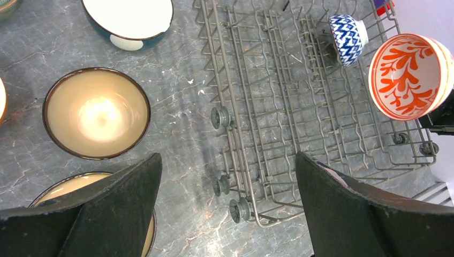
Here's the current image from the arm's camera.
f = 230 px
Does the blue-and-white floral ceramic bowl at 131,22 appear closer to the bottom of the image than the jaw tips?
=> no
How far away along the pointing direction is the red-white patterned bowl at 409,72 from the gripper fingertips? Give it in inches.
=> around 8in
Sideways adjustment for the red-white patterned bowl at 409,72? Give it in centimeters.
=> right 26cm
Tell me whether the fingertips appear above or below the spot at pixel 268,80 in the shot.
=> below
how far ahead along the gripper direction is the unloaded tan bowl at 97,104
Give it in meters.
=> around 0.14m
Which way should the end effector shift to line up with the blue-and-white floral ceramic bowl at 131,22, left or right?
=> left
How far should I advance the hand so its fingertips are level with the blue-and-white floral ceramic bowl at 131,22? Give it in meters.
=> around 0.22m
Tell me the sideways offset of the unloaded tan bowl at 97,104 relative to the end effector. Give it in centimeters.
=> left 18cm
